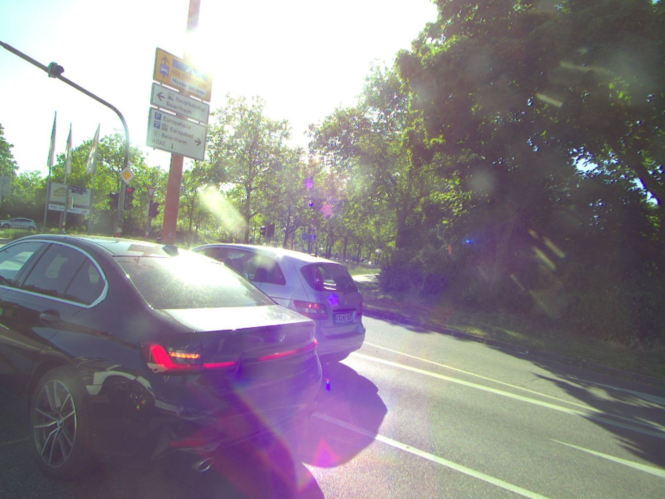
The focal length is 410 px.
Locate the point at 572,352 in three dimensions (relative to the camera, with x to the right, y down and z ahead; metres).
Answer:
(5.67, 2.36, 9.94)

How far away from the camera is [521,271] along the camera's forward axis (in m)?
15.9

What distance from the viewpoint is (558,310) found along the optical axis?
1220 centimetres

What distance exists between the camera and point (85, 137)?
3835 cm

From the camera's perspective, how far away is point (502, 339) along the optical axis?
35.1ft

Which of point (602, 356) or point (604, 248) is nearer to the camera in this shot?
point (602, 356)

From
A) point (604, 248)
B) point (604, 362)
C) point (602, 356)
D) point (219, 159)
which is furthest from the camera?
point (219, 159)

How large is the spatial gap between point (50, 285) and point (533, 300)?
13.1 m

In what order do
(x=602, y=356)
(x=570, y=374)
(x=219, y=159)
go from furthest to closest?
(x=219, y=159) > (x=602, y=356) > (x=570, y=374)

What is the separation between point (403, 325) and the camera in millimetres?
12129

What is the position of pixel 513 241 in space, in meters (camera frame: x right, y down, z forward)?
(7.17, -0.31, 16.66)

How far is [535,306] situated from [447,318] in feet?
8.80

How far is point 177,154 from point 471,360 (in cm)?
1034

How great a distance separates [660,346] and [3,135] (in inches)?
2893

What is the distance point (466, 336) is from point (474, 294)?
10.8ft

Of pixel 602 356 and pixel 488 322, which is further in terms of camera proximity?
pixel 488 322

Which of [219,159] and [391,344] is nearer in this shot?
[391,344]

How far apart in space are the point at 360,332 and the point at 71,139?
39283 millimetres

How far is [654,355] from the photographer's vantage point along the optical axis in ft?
33.9

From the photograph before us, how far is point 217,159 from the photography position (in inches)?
1359

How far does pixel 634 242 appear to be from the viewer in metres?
14.0

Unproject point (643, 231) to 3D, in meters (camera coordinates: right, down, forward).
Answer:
(10.29, -0.57, 14.12)

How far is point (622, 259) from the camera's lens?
1341 centimetres
